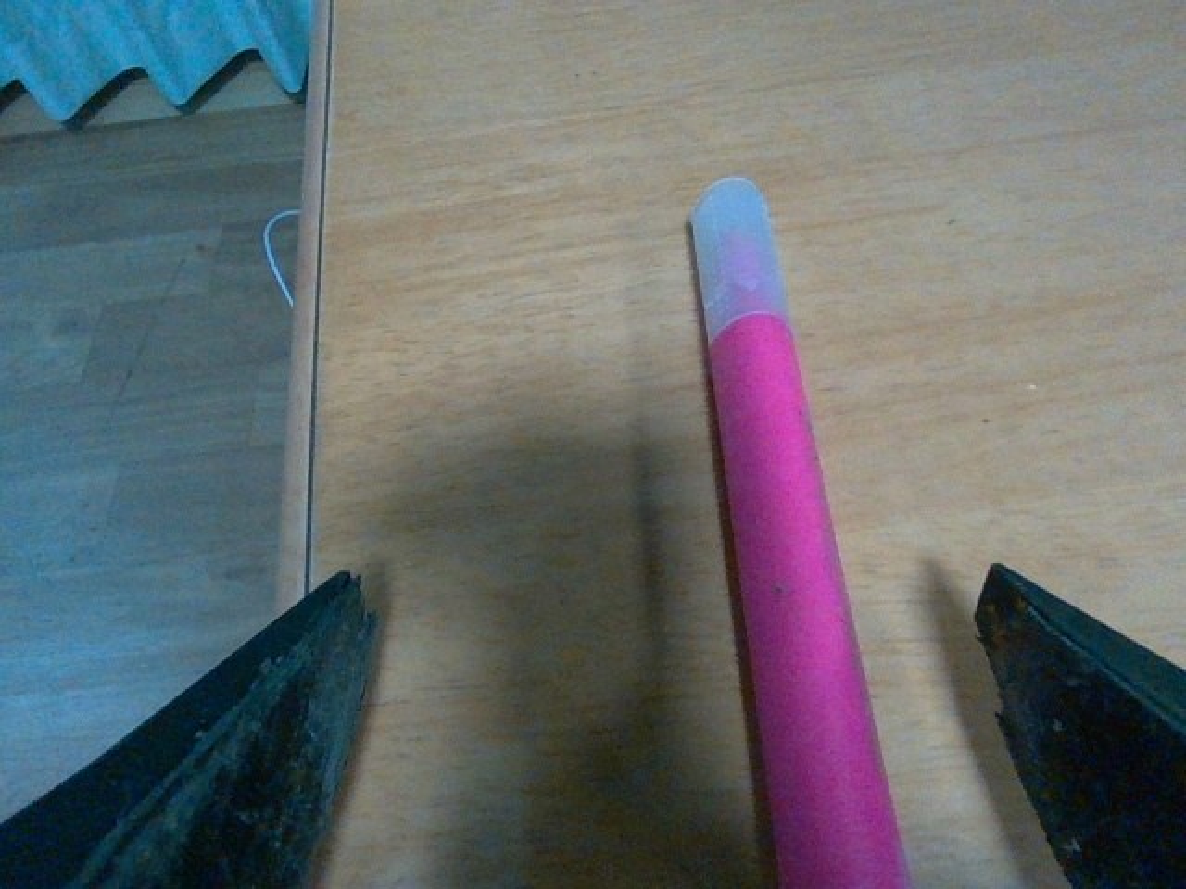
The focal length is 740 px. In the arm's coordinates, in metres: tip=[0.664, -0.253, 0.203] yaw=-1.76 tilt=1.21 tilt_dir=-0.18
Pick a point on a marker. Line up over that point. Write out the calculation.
Marker: at (788, 593)
Spot straight below the gripper: (651, 661)
Error right in the picture ≈ 0.019 m
Error up in the picture ≈ 0.004 m
Picture right, in the arm's axes = (cos(yaw), sin(yaw)) = (cos(-1.76), sin(-1.76)) = (-0.188, -0.982)
Picture up, in the arm's axes = (-sin(yaw), cos(yaw)) = (0.982, -0.188)
Move = error right * picture right + error up * picture up = 0.019 * (-0.188, -0.982) + 0.004 * (0.982, -0.188) = (0.000, -0.019) m
Goal = tip + move = (0.664, -0.253) + (0.000, -0.019) = (0.664, -0.272) m
Length of the move = sqrt(0.000^2 + (-0.019)^2) = 0.019 m
Already lined up (within 0.02 m)? 0.019 < 0.02, so yes
